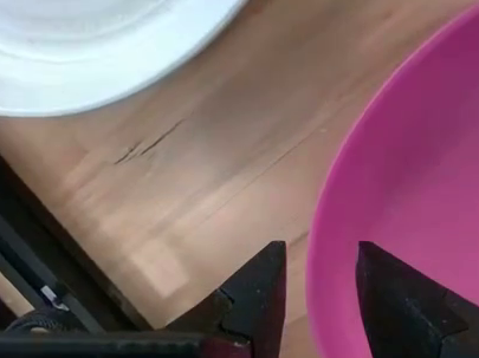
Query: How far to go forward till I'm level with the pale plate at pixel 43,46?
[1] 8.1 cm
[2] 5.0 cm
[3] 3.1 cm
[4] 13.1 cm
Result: 2
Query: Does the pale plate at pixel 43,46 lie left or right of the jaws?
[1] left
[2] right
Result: 1
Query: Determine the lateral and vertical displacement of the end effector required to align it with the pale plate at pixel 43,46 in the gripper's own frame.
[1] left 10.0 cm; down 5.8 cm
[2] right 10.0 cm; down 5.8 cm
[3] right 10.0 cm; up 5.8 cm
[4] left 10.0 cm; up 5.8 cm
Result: 4
